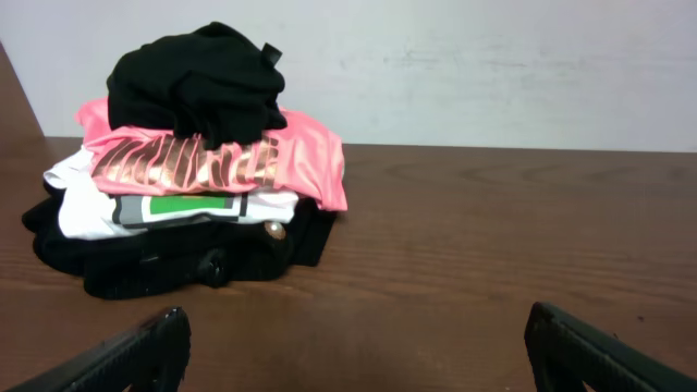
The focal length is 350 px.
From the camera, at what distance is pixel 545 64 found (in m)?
0.548

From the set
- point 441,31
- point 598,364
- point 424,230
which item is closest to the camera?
point 598,364

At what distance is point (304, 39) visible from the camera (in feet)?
1.755

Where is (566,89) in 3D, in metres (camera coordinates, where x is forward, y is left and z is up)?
(0.567, -0.348, 0.173)

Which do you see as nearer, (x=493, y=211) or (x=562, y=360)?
(x=562, y=360)

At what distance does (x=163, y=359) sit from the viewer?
0.271 feet

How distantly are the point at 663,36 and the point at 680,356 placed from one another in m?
0.490

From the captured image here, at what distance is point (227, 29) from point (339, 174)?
0.194 metres

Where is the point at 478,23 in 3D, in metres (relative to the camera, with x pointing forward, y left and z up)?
(0.520, -0.188, 0.256)

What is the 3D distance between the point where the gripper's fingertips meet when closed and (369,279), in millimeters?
252

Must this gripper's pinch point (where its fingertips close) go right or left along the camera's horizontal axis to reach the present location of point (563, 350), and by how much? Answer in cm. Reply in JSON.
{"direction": "right", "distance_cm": 4.8}

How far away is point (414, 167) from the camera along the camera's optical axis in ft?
1.806

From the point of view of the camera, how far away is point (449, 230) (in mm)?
413

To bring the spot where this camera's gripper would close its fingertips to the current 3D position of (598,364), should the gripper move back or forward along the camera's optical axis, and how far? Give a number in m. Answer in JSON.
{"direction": "back", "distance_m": 0.028}

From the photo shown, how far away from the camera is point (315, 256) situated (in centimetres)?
36.1

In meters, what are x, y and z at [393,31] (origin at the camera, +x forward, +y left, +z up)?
(0.527, -0.063, 0.247)

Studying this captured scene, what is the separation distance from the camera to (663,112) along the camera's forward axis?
58.4 centimetres

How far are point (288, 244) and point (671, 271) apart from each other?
38.9cm

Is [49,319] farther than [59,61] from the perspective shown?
No

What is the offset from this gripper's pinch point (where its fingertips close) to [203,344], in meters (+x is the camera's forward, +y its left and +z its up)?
(0.181, 0.116, -0.083)

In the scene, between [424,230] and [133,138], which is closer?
[133,138]

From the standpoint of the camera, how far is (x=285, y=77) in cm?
56.4

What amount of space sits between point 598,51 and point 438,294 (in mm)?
481

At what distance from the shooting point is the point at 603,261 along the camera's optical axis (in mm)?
370

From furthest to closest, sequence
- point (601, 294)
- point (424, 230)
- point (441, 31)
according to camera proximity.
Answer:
point (441, 31) > point (424, 230) > point (601, 294)

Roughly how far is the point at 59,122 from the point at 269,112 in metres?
0.491

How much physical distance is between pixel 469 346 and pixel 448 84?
41.8 cm
